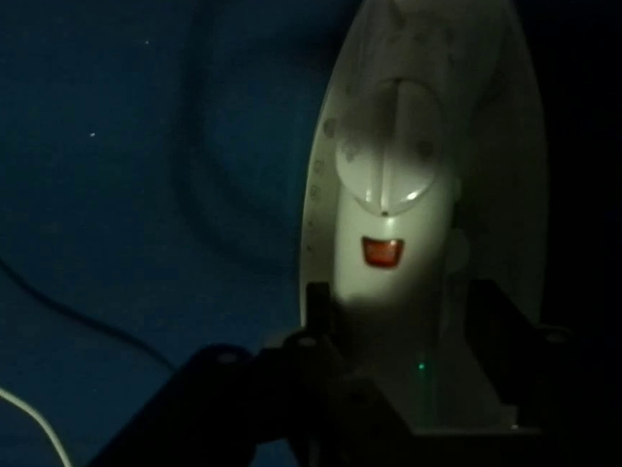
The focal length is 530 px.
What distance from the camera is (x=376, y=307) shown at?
153mm

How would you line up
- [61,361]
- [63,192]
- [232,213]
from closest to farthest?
1. [232,213]
2. [63,192]
3. [61,361]

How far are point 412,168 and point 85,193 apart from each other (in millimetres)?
239

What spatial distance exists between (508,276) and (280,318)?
0.143 metres

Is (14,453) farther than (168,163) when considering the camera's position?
Yes

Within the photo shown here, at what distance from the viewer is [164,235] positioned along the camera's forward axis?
30.6cm

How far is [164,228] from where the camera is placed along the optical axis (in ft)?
1.000

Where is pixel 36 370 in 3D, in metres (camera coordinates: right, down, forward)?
(-0.187, 0.094, 0.358)

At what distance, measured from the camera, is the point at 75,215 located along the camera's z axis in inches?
12.60

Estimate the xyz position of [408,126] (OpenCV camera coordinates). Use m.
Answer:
(0.026, -0.028, 0.139)

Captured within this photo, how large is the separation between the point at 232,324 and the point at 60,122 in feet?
0.509

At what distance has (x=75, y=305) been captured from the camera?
0.336 meters

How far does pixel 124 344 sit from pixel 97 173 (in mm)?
108

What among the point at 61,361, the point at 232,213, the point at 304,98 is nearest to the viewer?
the point at 304,98

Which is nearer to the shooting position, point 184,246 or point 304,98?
point 304,98

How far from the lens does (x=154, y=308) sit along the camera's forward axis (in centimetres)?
31.9

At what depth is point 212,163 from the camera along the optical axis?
28.8cm

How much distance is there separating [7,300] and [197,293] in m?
0.143

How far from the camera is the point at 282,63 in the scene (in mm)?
264

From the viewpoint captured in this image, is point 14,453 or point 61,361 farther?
point 14,453

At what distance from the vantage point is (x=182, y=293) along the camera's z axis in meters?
0.311

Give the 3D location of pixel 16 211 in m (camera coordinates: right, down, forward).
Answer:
(-0.185, -0.014, 0.332)

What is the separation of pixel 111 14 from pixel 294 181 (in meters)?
0.134
